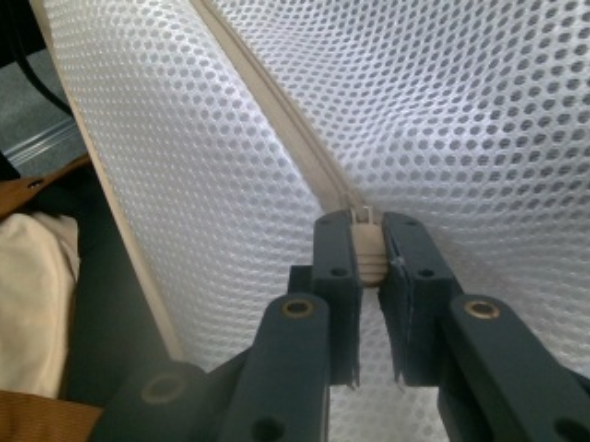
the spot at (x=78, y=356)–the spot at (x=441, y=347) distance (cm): 28.2
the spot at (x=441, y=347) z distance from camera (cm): 7.3
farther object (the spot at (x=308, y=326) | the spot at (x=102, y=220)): spot at (x=102, y=220)
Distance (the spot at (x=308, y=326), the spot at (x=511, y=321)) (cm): 3.3
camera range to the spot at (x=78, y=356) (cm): 28.4
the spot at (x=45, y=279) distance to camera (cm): 31.9
